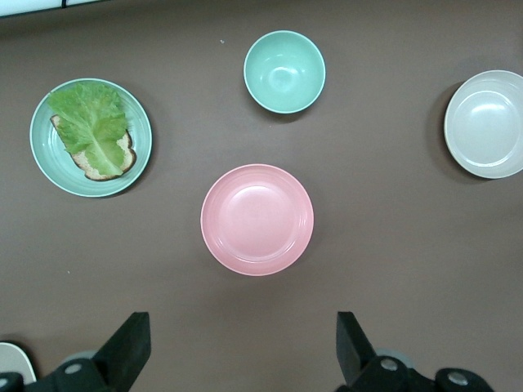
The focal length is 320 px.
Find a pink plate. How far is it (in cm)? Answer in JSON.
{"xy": [257, 222], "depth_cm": 57.2}
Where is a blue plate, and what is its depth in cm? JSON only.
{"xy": [55, 162], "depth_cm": 53.5}
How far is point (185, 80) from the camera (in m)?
0.553
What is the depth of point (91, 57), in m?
0.541
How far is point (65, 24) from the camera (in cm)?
53.4
